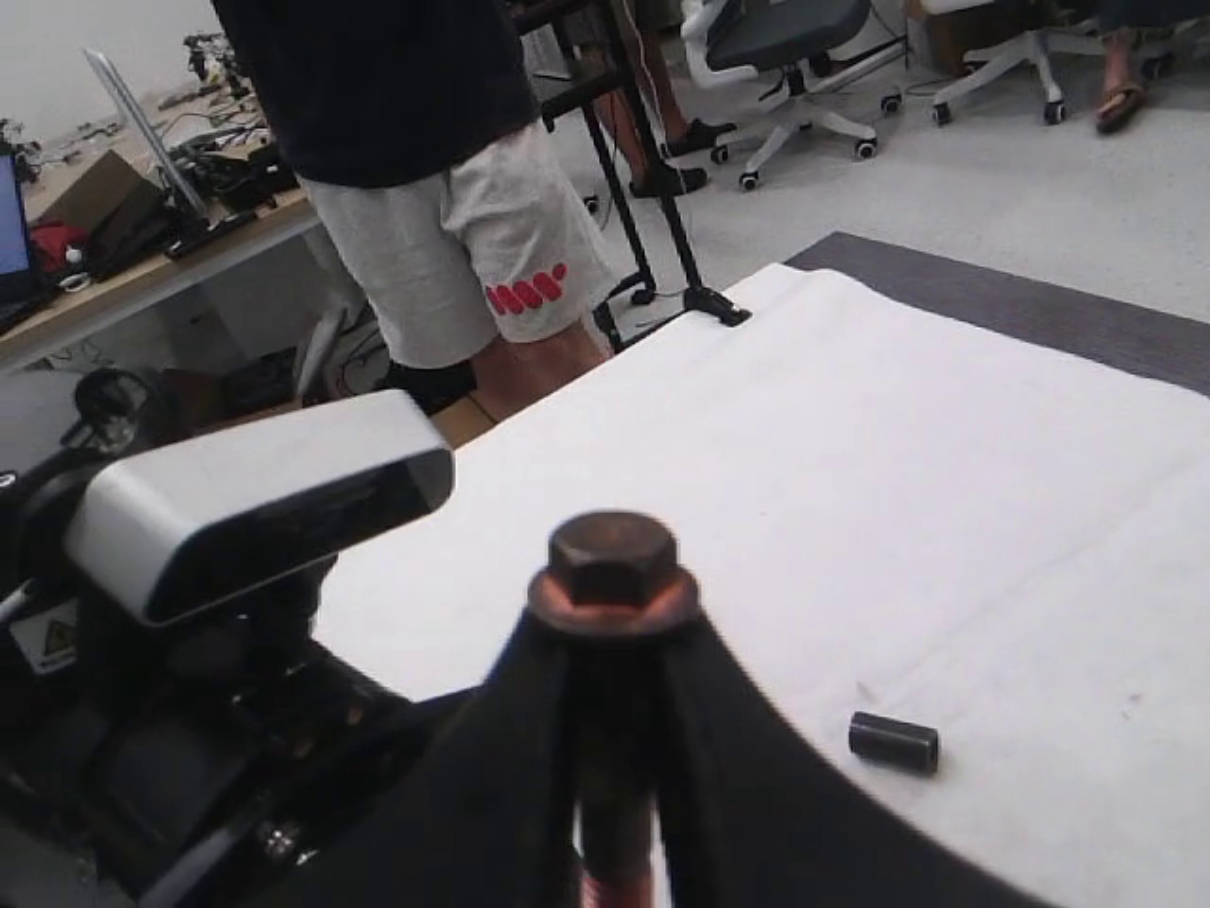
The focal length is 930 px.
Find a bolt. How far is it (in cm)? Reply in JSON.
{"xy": [611, 558], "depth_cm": 10.4}
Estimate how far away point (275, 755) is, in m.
0.18
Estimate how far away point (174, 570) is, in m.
0.16
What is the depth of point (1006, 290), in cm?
63.3
